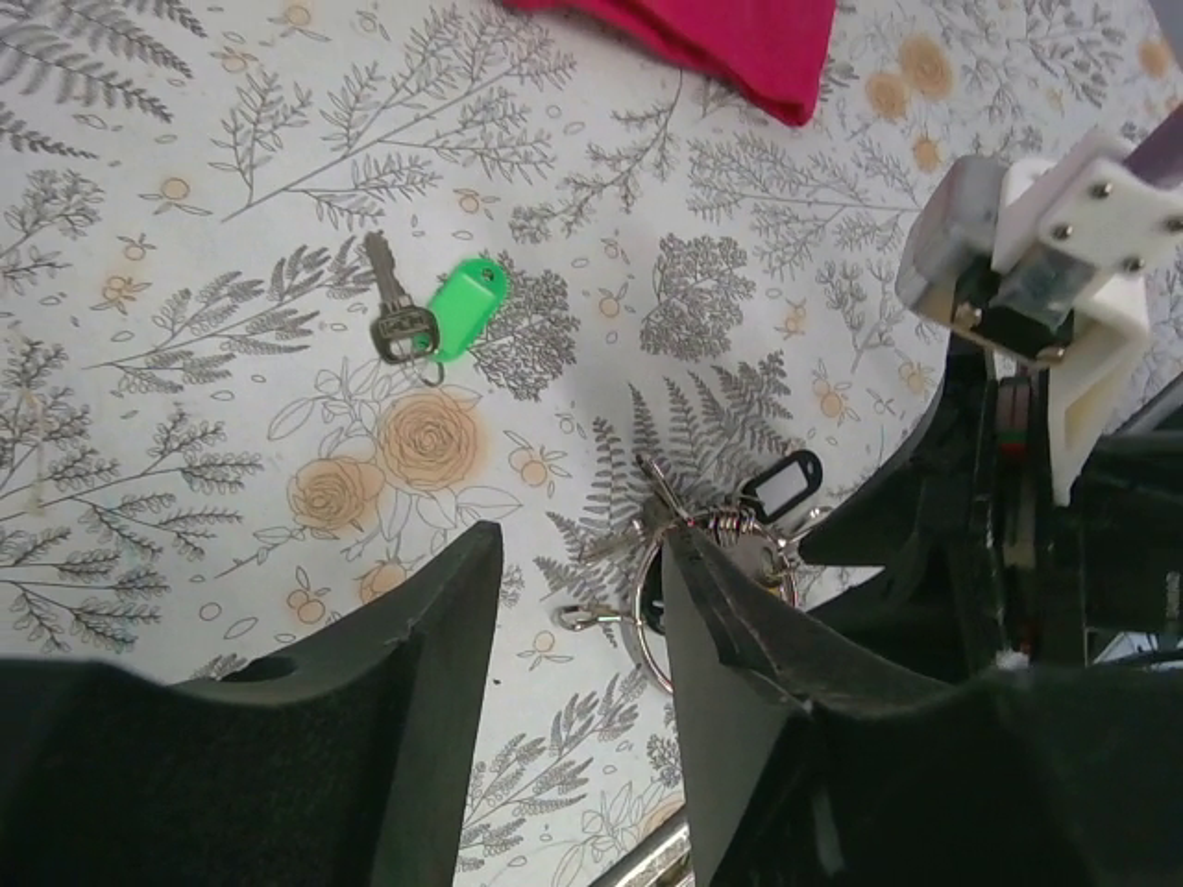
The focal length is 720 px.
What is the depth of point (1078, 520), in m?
0.173
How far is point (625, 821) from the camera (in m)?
0.285
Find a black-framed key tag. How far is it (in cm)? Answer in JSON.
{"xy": [790, 481], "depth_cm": 33.2}
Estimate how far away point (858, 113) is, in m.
0.385
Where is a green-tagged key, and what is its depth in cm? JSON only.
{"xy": [474, 291], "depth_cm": 28.7}
